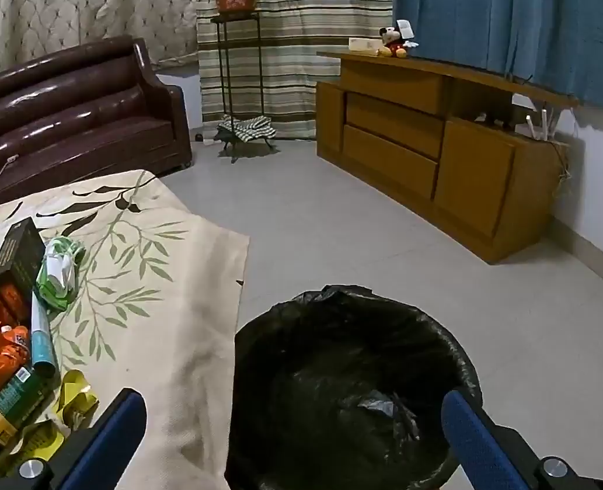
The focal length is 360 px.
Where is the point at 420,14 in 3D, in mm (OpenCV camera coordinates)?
(665, -1324, 1657)

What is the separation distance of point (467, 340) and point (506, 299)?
28.1 cm

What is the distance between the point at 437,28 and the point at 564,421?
1.88 meters

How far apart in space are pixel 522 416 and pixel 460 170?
0.90 metres

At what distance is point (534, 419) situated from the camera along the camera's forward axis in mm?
693

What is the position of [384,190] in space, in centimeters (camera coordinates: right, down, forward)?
(40.7, -27.1, 172.5)

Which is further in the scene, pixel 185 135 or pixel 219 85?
pixel 219 85

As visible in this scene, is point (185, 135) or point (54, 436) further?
point (185, 135)

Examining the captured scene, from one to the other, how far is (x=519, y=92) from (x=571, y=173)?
1.863 feet

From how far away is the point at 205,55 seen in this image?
2.28 m

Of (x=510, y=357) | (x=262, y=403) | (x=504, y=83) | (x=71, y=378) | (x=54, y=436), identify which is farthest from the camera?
(x=504, y=83)

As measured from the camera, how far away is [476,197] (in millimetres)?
1224

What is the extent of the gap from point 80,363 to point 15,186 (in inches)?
71.74

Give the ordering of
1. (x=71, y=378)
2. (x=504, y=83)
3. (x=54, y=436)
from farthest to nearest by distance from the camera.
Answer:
(x=504, y=83) > (x=71, y=378) > (x=54, y=436)

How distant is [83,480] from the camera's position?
0.06 metres

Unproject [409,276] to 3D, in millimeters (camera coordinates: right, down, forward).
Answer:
(373, 103, 1203)

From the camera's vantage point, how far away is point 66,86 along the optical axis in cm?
183.2

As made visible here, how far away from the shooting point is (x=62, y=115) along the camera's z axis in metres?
1.85

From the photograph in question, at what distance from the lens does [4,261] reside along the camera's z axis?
0.636 ft

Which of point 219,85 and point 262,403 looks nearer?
point 262,403

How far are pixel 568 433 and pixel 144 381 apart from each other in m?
0.98

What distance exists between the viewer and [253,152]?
7.707 ft

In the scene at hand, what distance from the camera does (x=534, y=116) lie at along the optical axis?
3.548ft
